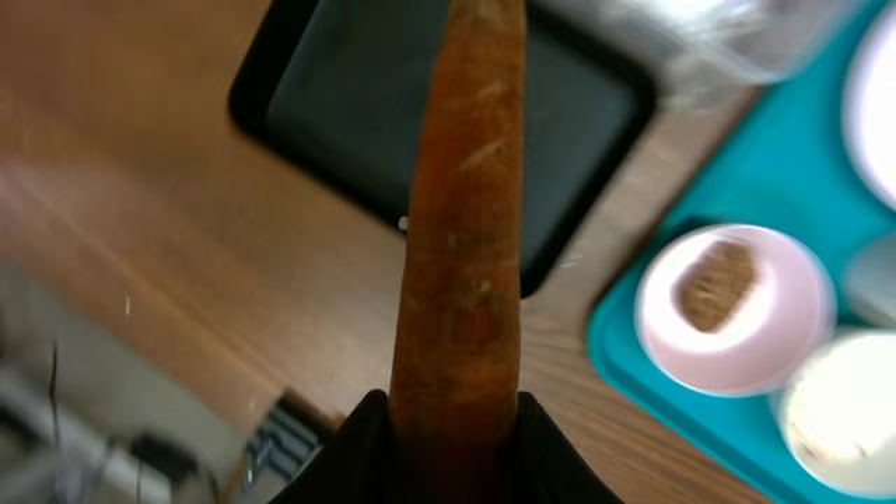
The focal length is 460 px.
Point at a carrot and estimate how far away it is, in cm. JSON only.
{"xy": [455, 366], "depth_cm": 7.8}
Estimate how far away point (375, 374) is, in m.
0.394
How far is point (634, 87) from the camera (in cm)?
32.7
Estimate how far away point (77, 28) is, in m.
0.377
